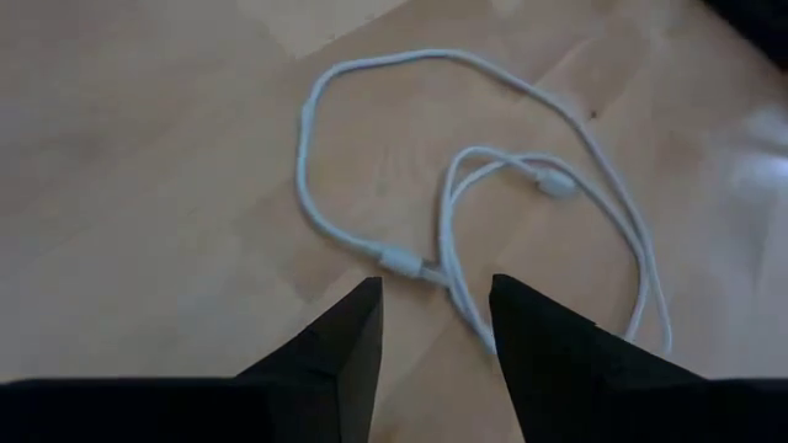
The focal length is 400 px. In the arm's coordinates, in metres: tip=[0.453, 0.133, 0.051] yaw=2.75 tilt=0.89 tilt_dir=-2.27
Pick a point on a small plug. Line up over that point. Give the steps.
Small plug: at (400, 261)
Spot straight below the gripper: (385, 326)
Gap right in the picture ≈ 0.003 m
Gap up in the picture ≈ 0.023 m
Picture right, in the arm's axes = (cos(yaw), sin(yaw)) = (cos(2.75), sin(2.75)) = (-0.924, 0.382)
Picture up, in the arm's axes = (-sin(yaw), cos(yaw)) = (-0.382, -0.924)
Move = gap right × picture right + gap up × picture up = 0.003 × (-0.924, 0.382) + 0.023 × (-0.382, -0.924) = (-0.012, -0.020) m
Target = tip + move = (0.453, 0.133) + (-0.012, -0.020) = (0.441, 0.113) m
Distance to move = √((-0.012)² + (-0.020)²) = 0.023 m
Lined up before moving (within 0.02 m)? 0.023 ≥ 0.02, so no
